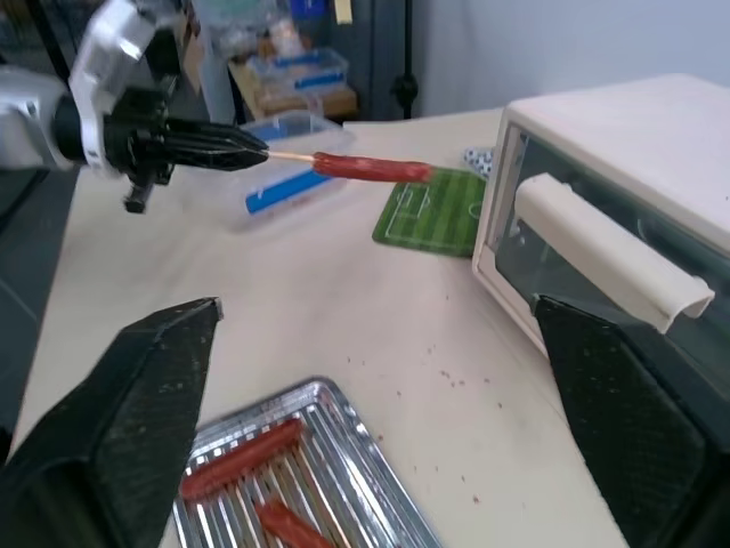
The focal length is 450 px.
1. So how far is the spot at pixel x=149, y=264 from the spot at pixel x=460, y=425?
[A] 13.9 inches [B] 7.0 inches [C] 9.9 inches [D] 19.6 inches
A
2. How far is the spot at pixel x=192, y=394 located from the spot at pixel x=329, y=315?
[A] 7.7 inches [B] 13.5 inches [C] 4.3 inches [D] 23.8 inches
B
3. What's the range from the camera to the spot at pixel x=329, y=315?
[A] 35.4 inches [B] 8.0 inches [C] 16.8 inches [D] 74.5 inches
C
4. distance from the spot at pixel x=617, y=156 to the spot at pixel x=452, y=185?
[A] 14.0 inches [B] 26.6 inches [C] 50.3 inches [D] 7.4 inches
A
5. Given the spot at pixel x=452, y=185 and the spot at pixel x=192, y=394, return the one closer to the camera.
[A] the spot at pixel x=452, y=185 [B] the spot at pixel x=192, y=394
B
